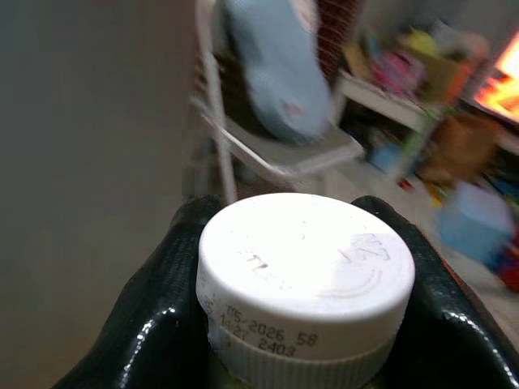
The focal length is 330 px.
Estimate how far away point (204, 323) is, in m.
0.061
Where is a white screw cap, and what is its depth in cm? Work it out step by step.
Pixel: (304, 271)
Opposite edges: (195, 290), (411, 290)
Size in pixels = 411 − 195 = 216 px
Actual size ≈ 3.8 cm
Distance from the camera = focal length × actual size ÷ size in pixels = 330 × 3.8 ÷ 216 = 5.8 cm
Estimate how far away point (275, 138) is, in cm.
90.7
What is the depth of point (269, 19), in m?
0.834
